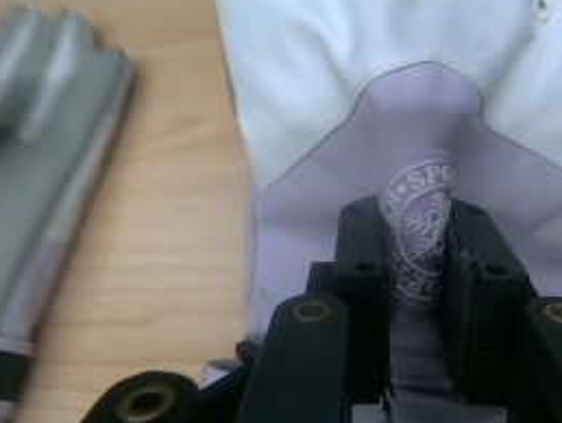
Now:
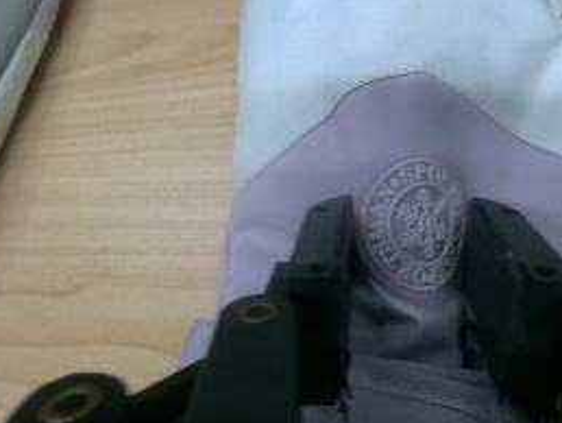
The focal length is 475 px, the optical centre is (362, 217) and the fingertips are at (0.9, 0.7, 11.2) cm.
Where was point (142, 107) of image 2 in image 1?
[197, 177]
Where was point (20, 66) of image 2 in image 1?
[99, 143]
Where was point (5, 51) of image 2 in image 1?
[90, 133]
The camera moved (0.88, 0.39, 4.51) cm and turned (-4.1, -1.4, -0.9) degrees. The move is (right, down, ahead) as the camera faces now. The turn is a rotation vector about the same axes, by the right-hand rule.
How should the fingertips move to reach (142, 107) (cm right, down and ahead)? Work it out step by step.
Same point in image 1: (197, 177)
Lens distortion: small
Without the rotation = (197, 177) rotated by (4.1, 1.4, 0.9) degrees = (209, 140)
Disparity in x = 209 − 142 = 67 px
Pixels from centre = 209 − 362 = -153 px
Depth = (focal length × move right − pixels from centre × move ahead) ÷ disparity = (475 × 0.88 − (-153) × 4.51) ÷ 67 = (418 − (-690.03)) ÷ 67 = 1108.03 ÷ 67 = 16.5 cm
Right of the camera = (x − centre x) × depth ÷ focal length = (142 − 362) × 16.5 ÷ 475 = -7.6 cm
Down from the camera = (y − centre y) × depth ÷ focal length = (107 − 217) × 16.5 ÷ 475 = -3.8 cm
Offset = (right, down, depth) − fingertips = (-7.6, -3.8, 16.5) − (0.9, 0.7, 11.2) = (-8.5, -4.5, 5.3) cm
If I closed now, would that point be between the fingertips? no
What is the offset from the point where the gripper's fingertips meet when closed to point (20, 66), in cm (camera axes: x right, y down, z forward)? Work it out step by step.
Same point in image 1: (99, 143)
Lens distortion: small
Without the rotation = (99, 143) rotated by (4.1, 1.4, 0.9) degrees = (112, 105)
Disparity in x = 112 − 20 = 92 px
Pixels from centre = 112 − 362 = -250 px
Depth = (focal length × move right − pixels from centre × move ahead) ÷ disparity = (475 × 0.88 − (-250) × 4.51) ÷ 92 = (418 − (-1127.5)) ÷ 92 = 1545.5 ÷ 92 = 16.8 cm
Right of the camera = (x − centre x) × depth ÷ focal length = (20 − 362) × 16.8 ÷ 475 = -12.1 cm
Down from the camera = (y − centre y) × depth ÷ focal length = (66 − 217) × 16.8 ÷ 475 = -5.3 cm
Offset = (right, down, depth) − fingertips = (-12.1, -5.3, 16.8) − (0.9, 0.7, 11.2) = (-13.0, -6.0, 5.6) cm
If I closed now, would that point be between the fingertips? no
